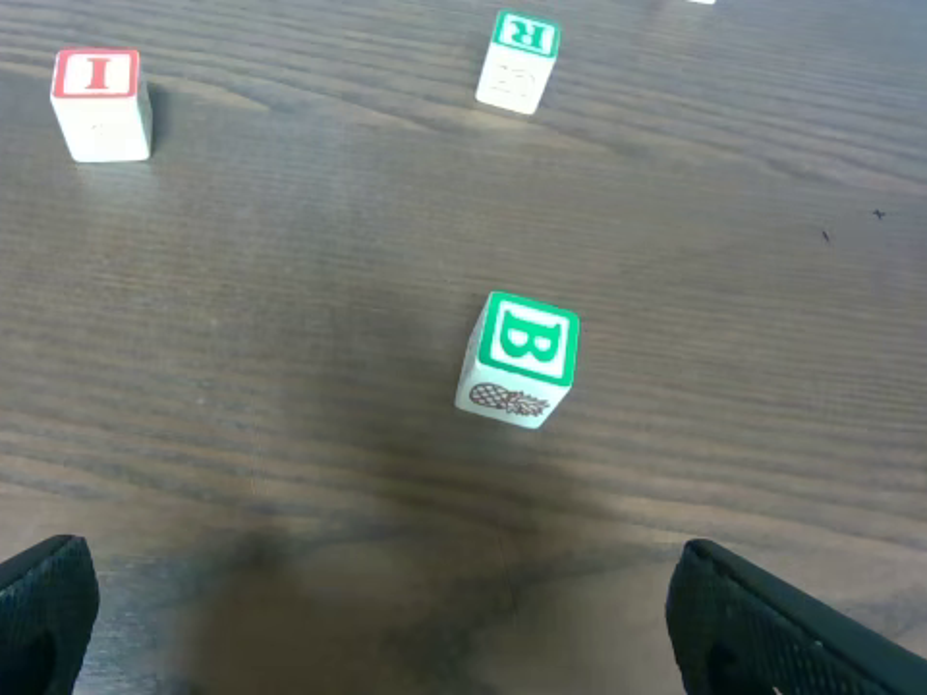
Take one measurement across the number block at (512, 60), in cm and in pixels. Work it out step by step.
True span ≈ 2.9 cm
Edges: (486, 53), (550, 71)
Span in pixels = √((550 − 486)² + (71 − 53)²) = 66 px
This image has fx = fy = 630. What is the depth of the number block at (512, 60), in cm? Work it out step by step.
Depth = focal length × true span ÷ span in pixels = 630 × 2.9 ÷ 66 = 27.7 cm
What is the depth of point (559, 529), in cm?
19.6
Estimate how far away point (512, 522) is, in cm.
19.5
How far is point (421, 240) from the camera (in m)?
0.25
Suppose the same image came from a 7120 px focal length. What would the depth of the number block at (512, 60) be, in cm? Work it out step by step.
Depth = focal length × true span ÷ span in pixels = 7120 × 2.9 ÷ 66 = 312.8 cm
